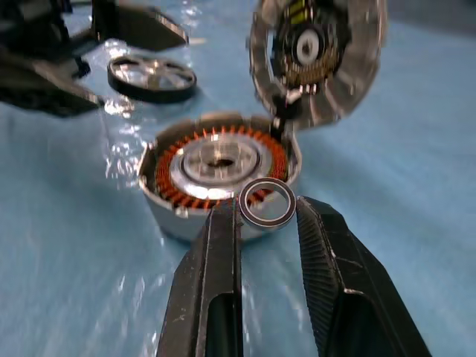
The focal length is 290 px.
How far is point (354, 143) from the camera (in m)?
0.228
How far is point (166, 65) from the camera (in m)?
0.301
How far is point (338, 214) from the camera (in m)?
0.082
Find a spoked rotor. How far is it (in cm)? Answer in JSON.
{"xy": [153, 76], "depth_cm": 27.9}
